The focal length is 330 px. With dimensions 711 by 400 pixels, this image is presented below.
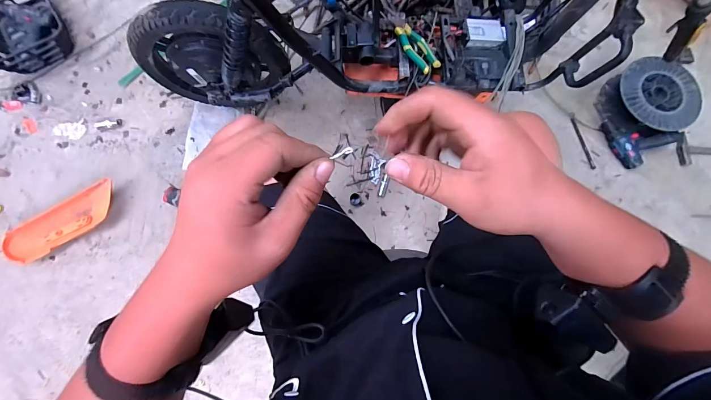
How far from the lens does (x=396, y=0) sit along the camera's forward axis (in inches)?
48.63

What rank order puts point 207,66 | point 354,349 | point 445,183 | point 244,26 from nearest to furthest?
point 445,183, point 354,349, point 244,26, point 207,66

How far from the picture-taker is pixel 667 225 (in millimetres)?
1216

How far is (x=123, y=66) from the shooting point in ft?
3.854

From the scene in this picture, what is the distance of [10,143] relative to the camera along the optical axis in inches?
42.51

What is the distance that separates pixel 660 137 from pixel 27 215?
2.162 metres

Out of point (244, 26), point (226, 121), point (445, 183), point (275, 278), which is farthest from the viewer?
point (226, 121)

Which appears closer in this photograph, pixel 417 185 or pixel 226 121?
pixel 417 185

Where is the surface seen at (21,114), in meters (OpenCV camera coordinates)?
(-1.132, -0.291, 1.103)

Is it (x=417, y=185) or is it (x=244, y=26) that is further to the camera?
(x=244, y=26)

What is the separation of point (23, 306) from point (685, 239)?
2.278 m

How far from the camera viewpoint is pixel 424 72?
82.9cm

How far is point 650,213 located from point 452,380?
138.4cm

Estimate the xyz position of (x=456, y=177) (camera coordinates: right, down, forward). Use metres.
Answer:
(0.065, -0.014, 0.210)

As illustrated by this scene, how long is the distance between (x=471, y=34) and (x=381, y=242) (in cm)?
66.7

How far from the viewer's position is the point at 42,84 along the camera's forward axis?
114.2 centimetres

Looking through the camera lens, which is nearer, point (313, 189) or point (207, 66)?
point (313, 189)

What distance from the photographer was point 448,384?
0.235 metres

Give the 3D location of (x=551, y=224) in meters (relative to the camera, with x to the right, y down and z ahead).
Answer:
(0.133, 0.016, 0.221)

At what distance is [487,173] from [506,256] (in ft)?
1.029

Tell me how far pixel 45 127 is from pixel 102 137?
214mm

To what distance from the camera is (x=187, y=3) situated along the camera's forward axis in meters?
0.708

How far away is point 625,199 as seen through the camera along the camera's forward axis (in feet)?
3.920
